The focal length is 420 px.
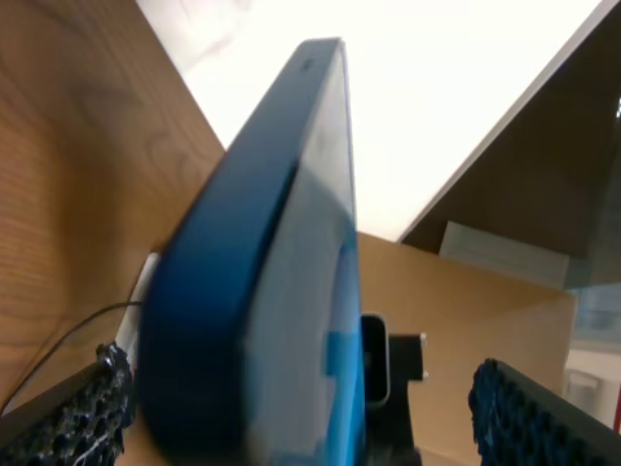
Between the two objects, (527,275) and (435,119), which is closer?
(435,119)

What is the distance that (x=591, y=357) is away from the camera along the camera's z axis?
2.440 m

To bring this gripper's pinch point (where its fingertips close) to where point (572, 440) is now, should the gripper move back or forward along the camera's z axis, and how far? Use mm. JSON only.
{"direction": "back", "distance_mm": 30}

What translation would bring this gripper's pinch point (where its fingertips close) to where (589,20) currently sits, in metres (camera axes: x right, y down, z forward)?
(0.177, -0.168, 0.169)

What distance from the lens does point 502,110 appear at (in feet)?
1.244

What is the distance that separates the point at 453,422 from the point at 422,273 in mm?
319

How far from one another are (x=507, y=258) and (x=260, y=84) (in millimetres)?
750

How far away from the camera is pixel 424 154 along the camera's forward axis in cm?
51.1

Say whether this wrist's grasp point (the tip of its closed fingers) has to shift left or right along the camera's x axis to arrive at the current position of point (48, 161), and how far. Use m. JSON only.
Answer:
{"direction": "left", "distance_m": 0.217}

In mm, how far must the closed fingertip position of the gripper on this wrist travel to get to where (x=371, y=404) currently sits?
109

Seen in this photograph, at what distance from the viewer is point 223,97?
53.4 cm

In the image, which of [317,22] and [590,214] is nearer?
[317,22]

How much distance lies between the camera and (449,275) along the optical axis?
3.116ft

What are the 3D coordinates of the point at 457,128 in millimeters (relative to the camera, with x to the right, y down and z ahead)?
(150, -107, 432)

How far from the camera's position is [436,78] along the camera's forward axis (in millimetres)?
361

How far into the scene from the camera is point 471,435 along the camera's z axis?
0.875m

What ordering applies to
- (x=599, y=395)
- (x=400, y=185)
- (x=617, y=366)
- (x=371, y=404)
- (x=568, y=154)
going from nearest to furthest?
(x=371, y=404) < (x=400, y=185) < (x=568, y=154) < (x=617, y=366) < (x=599, y=395)

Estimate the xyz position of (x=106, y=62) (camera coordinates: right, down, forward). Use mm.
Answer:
(-185, -154, 376)

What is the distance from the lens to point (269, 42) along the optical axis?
386 mm

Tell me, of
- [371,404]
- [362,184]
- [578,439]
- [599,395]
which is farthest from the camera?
[599,395]

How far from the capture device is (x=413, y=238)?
1.013m

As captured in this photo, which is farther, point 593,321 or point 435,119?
point 593,321

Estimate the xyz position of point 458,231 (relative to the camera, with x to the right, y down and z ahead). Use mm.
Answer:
(353, -5, 1005)

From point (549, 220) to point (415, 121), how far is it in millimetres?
640

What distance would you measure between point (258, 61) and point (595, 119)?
2.497ft

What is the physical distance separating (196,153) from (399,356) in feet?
1.648

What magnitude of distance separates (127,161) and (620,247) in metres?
3.161
